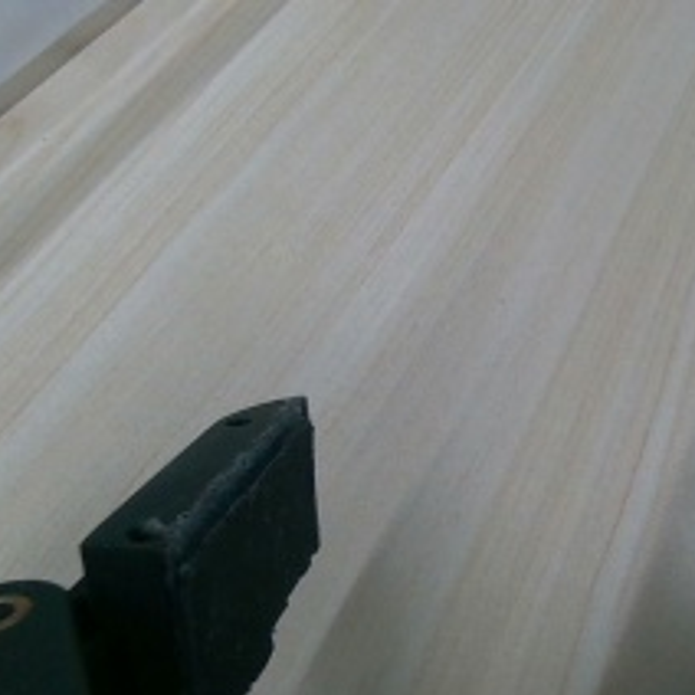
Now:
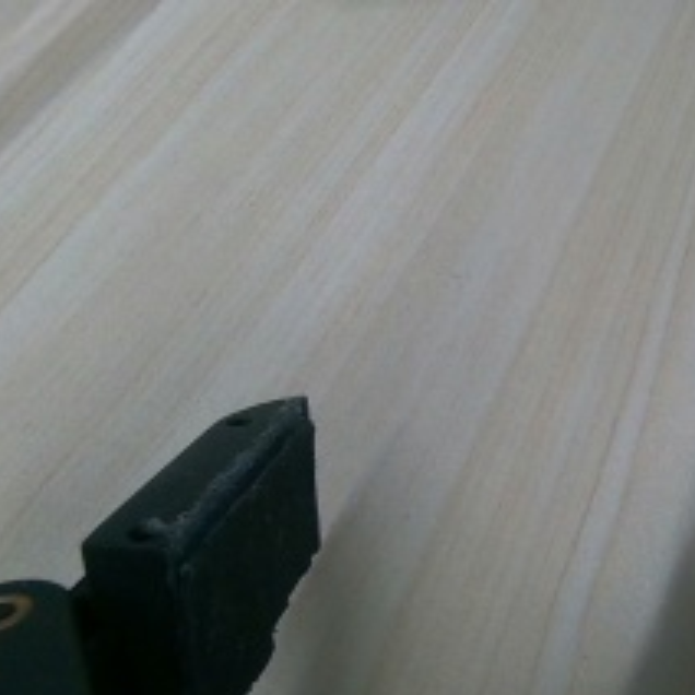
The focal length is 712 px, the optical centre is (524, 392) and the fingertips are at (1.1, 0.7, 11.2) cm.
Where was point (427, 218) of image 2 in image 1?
[475, 247]
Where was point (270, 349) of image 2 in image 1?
[334, 363]
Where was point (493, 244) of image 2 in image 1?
[534, 271]
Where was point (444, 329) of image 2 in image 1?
[490, 348]
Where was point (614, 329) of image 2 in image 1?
[645, 349]
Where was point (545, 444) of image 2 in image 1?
[582, 452]
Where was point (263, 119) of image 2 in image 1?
[328, 157]
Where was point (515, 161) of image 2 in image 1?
[554, 197]
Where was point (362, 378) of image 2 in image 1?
[416, 391]
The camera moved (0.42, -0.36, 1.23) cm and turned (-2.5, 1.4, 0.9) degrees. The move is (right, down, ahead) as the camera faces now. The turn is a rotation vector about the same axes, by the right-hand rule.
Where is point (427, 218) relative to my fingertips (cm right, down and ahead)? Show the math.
In image 1: (475, 247)
Lens distortion: small
Without the rotation = (475, 247) rotated by (2.5, -1.4, -0.9) degrees = (454, 215)
Shift in x = 454 - 427 = 27 px
Pixels from centre = 454 - 524 = -70 px
Depth = (focal length * move right - pixels from centre * move ahead) / shift = (712 * 0.42 - (-70) * 1.23) / 27 = (299.04 - (-86.1)) / 27 = 385.14 / 27 = 14.3 cm
Right of the camera = (x - centre x) * depth / focal length = (427 - 524) * 14.3 / 712 = -1.9 cm
Down from the camera = (y - centre y) * depth / focal length = (218 - 392) * 14.3 / 712 = -3.5 cm
From the fingertips = (right, down, depth) - fingertips = (-1.9, -3.5, 14.3) - (1.1, 0.7, 11.2) = (-3.0, -4.2, 3.1) cm
Between the fingers? no
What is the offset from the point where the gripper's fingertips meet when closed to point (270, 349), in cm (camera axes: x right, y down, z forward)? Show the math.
In image 1: (334, 363)
Lens distortion: small
Without the rotation = (334, 363) rotated by (2.5, -1.4, -0.9) degrees = (314, 335)
Shift in x = 314 - 270 = 44 px
Pixels from centre = 314 - 524 = -210 px
Depth = (focal length * move right - pixels from centre * move ahead) / shift = (712 * 0.42 - (-210) * 1.23) / 44 = (299.04 - (-258.3)) / 44 = 557.34 / 44 = 12.7 cm
Right of the camera = (x - centre x) * depth / focal length = (270 - 524) * 12.7 / 712 = -4.5 cm
Down from the camera = (y - centre y) * depth / focal length = (349 - 392) * 12.7 / 712 = -0.8 cm
From the fingertips = (right, down, depth) - fingertips = (-4.5, -0.8, 12.7) - (1.1, 0.7, 11.2) = (-5.6, -1.5, 1.5) cm
Between the fingers? no
